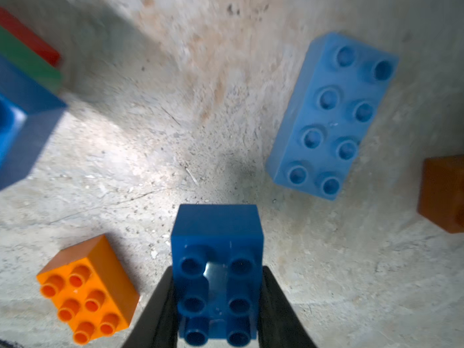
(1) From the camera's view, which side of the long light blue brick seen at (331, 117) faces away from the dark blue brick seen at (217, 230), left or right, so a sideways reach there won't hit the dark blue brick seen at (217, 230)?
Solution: right
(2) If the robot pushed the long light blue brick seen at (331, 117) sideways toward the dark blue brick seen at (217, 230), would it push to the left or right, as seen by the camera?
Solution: left
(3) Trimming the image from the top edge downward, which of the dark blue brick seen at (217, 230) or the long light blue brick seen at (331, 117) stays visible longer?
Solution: the dark blue brick
